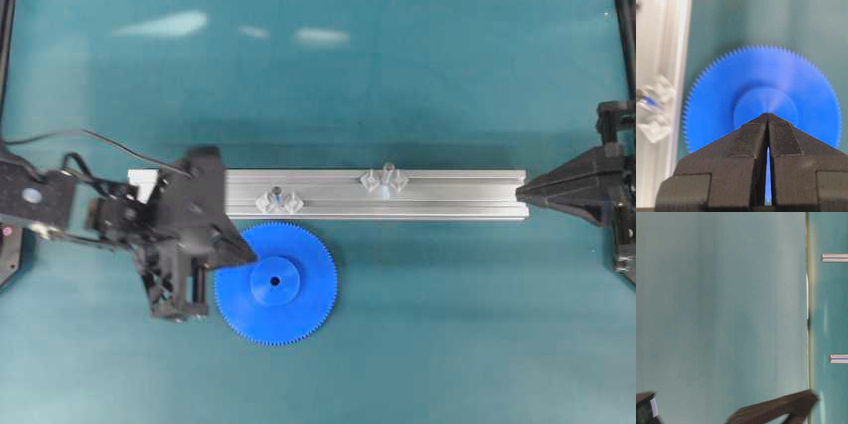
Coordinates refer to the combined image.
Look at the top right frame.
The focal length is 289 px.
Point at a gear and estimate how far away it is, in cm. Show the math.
Location: (763, 77)
Endpoints: (687, 100), (836, 95)
Apparent span = √((836 - 687)² + (100 - 95)²) = 149 px
True span ≈ 15.3 cm
Depth = focal length · true span / apparent span = 289 · 15.3 / 149 = 29.7 cm
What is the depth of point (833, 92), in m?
0.31
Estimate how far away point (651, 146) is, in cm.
26.1
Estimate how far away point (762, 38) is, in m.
0.32
